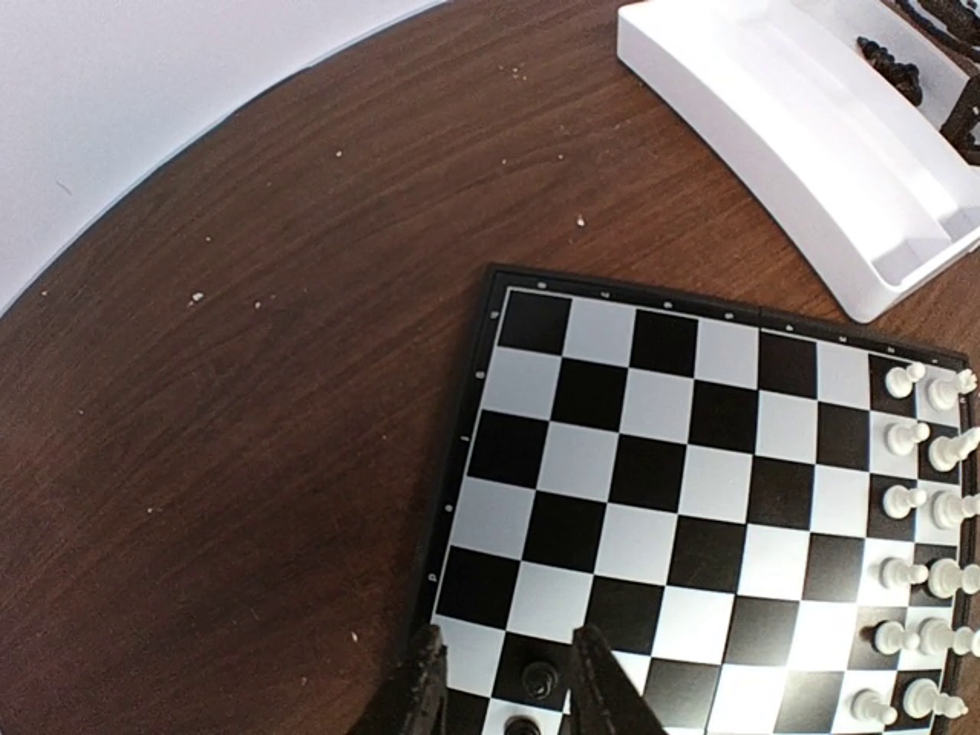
sideways offset of the board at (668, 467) from fingertips:
Right 7.0 cm
fingers to the board forward along the tool axis:
12.0 cm
